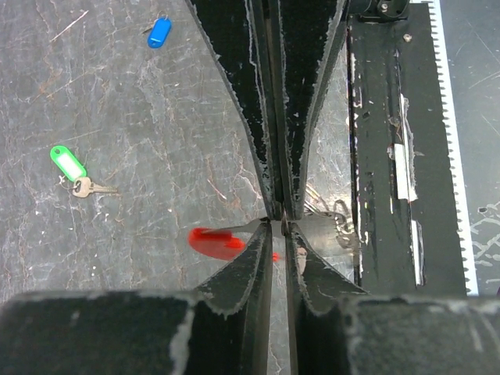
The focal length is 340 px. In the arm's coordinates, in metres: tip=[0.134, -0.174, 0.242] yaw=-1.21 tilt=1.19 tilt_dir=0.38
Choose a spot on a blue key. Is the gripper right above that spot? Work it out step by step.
Blue key: pixel (158, 35)
Where the gripper would land: (277, 230)
Offset right in the image ≈ -0.175 m
Offset up in the image ≈ 0.311 m
Image right, in the arm's axes = (cos(yaw), sin(yaw)) = (cos(-1.21), sin(-1.21)) = (0.353, -0.936)
Image up, in the arm's axes = (-sin(yaw), cos(yaw)) = (0.936, 0.353)
Move = offset right * image right + offset up * image up = -0.175 * (0.353, -0.936) + 0.311 * (0.936, 0.353) = (0.229, 0.274) m
Target = tip + move = (0.134, -0.174) + (0.229, 0.274) = (0.363, 0.100) m
Distance to move = sqrt(0.229^2 + 0.274^2) = 0.357 m
Lined up (within 0.02 m)? 0.357 >= 0.02, so no
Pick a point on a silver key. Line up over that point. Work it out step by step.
Silver key: pixel (87, 187)
Where the gripper would land: (277, 230)
Offset right in the image ≈ -0.240 m
Offset up in the image ≈ 0.097 m
Image right, in the arm's axes = (cos(yaw), sin(yaw)) = (cos(-1.21), sin(-1.21)) = (0.353, -0.936)
Image up, in the arm's axes = (-sin(yaw), cos(yaw)) = (0.936, 0.353)
Move = offset right * image right + offset up * image up = -0.240 * (0.353, -0.936) + 0.097 * (0.936, 0.353) = (0.006, 0.259) m
Target = tip + move = (0.134, -0.174) + (0.006, 0.259) = (0.140, 0.085) m
Distance to move = sqrt(0.006^2 + 0.259^2) = 0.259 m
Already lined up (within 0.02 m)? 0.259 >= 0.02, so no
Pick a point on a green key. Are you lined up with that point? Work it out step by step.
Green key: pixel (63, 158)
Where the gripper would land: (277, 230)
Offset right in the image ≈ -0.261 m
Offset up in the image ≈ 0.126 m
Image right, in the arm's axes = (cos(yaw), sin(yaw)) = (cos(-1.21), sin(-1.21)) = (0.353, -0.936)
Image up, in the arm's axes = (-sin(yaw), cos(yaw)) = (0.936, 0.353)
Move = offset right * image right + offset up * image up = -0.261 * (0.353, -0.936) + 0.126 * (0.936, 0.353) = (0.026, 0.289) m
Target = tip + move = (0.134, -0.174) + (0.026, 0.289) = (0.160, 0.115) m
Distance to move = sqrt(0.026^2 + 0.289^2) = 0.290 m
Lined up (within 0.02 m)? 0.290 >= 0.02, so no
